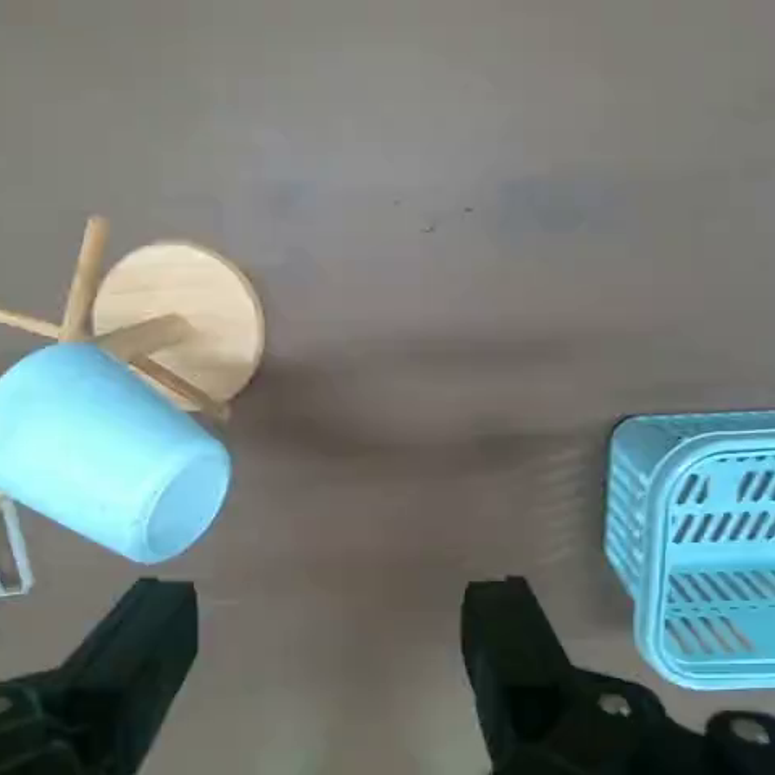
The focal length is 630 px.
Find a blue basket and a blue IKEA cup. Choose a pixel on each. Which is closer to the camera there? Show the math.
Blue basket: pixel (758, 543), depth ≈ 61.1 cm
Blue IKEA cup: pixel (99, 452), depth ≈ 24.2 cm
Depths: 24.2 < 61.1
Closer: blue IKEA cup
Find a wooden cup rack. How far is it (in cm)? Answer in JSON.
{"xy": [180, 322], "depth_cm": 53.0}
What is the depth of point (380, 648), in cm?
63.3
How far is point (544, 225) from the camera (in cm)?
53.8
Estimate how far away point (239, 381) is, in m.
0.56
